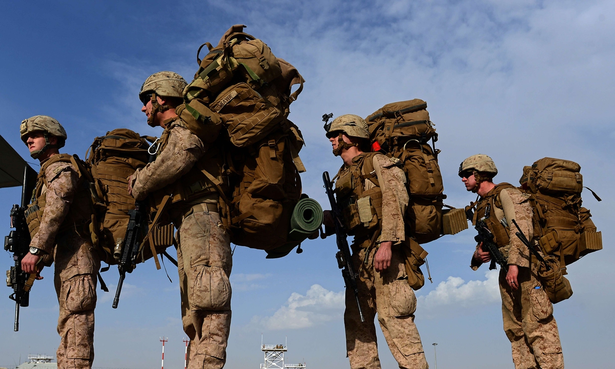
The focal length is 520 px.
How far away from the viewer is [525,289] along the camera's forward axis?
7.21m

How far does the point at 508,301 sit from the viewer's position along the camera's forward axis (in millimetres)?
7480

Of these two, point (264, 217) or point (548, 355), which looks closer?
point (264, 217)

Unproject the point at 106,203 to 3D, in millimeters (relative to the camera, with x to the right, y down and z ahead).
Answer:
(-2407, 224, 6242)

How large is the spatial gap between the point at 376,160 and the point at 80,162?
3.68 meters

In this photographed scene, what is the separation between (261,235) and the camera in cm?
532

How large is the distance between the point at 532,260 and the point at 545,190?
1.46m

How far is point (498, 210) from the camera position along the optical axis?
24.8 ft

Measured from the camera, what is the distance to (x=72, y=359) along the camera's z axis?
5.65 metres

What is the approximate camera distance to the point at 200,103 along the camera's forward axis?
5.16m

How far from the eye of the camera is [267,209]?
17.0ft

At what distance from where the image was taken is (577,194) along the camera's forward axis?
8180mm

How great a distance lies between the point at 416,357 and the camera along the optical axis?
5.68m

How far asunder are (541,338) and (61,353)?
5918 mm

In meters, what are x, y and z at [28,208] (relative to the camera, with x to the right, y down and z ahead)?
(-3.43, 0.30, 6.41)

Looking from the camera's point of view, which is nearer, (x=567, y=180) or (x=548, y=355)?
(x=548, y=355)

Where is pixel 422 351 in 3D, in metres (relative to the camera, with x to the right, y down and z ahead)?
(1.27, 1.84, 5.77)

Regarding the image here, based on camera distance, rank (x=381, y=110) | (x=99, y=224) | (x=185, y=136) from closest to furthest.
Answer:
(x=185, y=136), (x=99, y=224), (x=381, y=110)

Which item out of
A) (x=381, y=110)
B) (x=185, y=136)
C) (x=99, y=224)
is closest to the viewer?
(x=185, y=136)

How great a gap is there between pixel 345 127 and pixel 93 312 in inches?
152

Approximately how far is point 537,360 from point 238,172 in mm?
4759

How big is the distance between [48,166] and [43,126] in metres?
0.67

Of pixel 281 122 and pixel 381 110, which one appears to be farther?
pixel 381 110
